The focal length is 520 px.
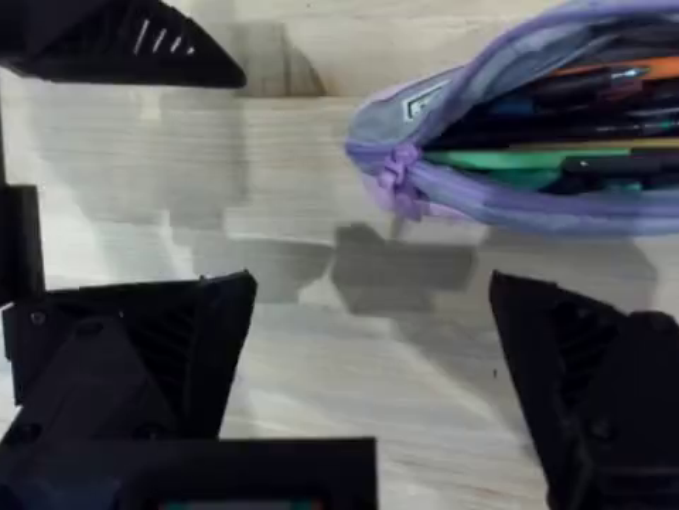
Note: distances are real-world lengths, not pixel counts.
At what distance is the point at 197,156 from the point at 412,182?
194mm

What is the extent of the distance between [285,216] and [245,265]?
0.05 m

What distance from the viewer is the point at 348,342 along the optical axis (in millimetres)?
353

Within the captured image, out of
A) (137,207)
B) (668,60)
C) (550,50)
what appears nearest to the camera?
(550,50)

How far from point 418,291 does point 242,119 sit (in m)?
0.17

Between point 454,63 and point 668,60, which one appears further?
point 454,63

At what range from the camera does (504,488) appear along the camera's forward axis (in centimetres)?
33.2

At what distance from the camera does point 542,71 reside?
0.24m

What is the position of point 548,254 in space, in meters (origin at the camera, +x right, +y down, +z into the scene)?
(0.124, 0.000, 0.302)

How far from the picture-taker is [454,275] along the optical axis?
32.2 cm

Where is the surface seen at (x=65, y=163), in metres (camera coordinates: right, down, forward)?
(-0.209, -0.070, 0.407)

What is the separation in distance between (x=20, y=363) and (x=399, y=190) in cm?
18.0

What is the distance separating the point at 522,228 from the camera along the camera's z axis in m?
0.22

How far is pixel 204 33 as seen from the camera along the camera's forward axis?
234mm

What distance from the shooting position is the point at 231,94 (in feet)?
1.16

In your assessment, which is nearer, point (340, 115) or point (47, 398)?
point (47, 398)

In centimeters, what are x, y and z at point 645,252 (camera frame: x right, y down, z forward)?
(17.4, -0.1, 28.4)

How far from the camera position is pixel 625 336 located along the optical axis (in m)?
0.13

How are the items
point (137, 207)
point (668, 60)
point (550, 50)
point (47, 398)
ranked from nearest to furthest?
point (47, 398)
point (550, 50)
point (668, 60)
point (137, 207)

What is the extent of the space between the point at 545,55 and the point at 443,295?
0.518ft

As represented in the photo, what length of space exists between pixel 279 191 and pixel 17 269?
0.17 m

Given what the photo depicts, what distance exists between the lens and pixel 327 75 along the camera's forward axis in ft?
1.08
